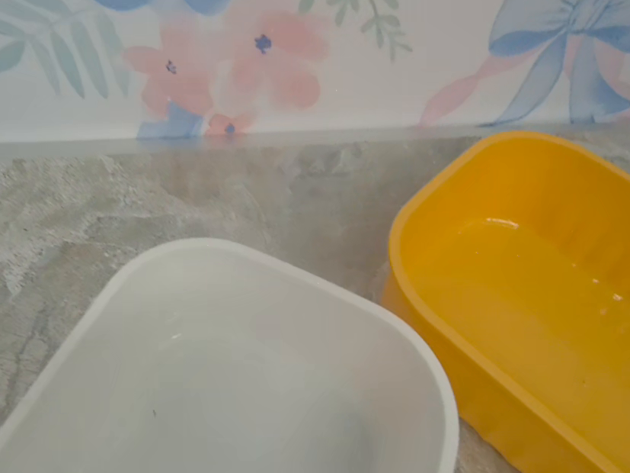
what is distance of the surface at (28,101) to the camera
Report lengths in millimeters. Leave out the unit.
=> 359
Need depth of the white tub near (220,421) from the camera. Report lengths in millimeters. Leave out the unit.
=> 253
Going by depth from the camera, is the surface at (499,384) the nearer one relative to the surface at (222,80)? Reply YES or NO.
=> YES
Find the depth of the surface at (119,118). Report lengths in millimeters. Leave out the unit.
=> 385
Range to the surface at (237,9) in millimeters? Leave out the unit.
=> 349
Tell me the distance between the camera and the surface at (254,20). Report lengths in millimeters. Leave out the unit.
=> 358
